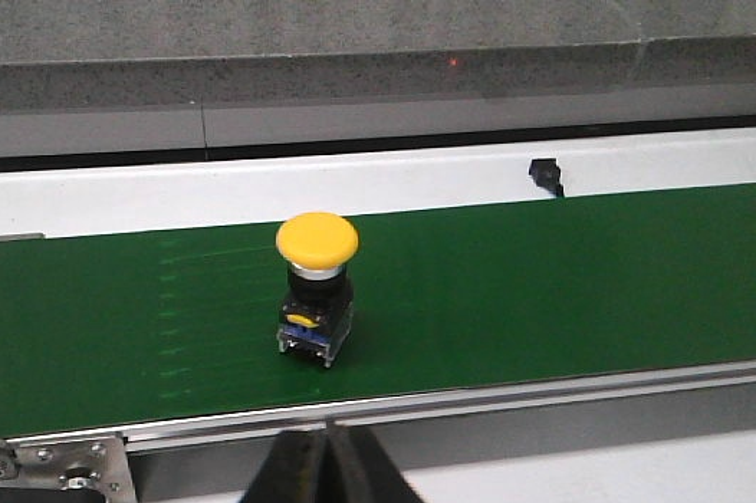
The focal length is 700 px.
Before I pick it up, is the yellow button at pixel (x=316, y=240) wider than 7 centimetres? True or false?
false
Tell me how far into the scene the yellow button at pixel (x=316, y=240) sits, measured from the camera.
32.5 centimetres or so.
